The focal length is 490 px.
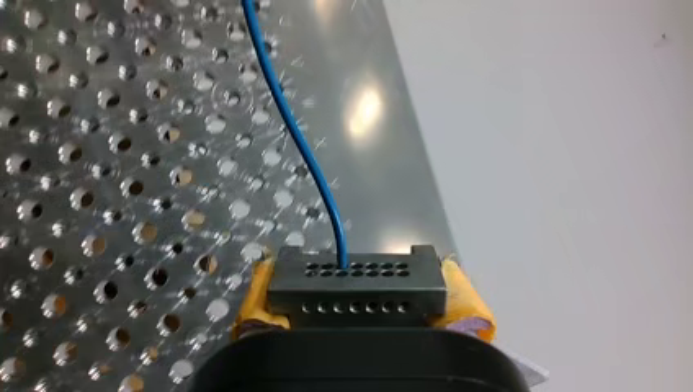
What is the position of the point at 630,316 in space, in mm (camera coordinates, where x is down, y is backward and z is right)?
(56, -259, 147)

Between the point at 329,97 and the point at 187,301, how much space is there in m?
0.110

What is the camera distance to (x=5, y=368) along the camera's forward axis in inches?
7.54

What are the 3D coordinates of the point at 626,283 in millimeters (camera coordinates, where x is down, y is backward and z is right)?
(39, -259, 146)

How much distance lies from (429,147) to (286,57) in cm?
8.0

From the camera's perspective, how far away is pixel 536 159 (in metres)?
0.253

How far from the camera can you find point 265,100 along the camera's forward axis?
0.223 metres

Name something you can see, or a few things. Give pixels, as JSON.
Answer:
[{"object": "black connector", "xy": [357, 283]}, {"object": "blue cable", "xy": [298, 139]}]

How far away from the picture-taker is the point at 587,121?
261 mm

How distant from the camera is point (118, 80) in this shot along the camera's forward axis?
0.212 meters

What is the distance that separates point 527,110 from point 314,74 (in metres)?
0.111

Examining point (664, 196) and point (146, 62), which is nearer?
point (146, 62)

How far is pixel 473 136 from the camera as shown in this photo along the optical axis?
24.6 centimetres

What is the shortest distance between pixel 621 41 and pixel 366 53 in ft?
0.477

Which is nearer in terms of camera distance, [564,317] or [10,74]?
[10,74]

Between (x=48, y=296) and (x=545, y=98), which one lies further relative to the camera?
(x=545, y=98)

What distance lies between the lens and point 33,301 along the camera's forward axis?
19.6cm

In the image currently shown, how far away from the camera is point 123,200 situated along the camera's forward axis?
0.678 feet
